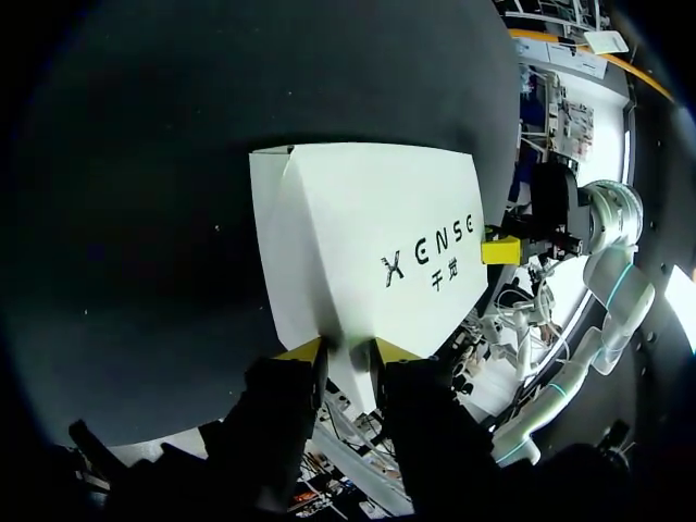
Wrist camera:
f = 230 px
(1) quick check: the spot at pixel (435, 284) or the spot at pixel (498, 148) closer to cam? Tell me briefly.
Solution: Closer: the spot at pixel (435, 284)
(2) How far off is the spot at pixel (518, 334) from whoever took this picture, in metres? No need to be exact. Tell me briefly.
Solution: 1.12 m.
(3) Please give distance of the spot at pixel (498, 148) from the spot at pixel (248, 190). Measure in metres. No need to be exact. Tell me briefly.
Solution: Close to 0.48 m.
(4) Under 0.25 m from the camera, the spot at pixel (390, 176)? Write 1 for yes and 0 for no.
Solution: 1
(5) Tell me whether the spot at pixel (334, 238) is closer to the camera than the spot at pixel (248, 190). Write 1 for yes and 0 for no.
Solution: 1
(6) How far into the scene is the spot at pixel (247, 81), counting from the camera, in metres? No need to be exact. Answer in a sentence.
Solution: The spot at pixel (247, 81) sits about 0.08 m away.
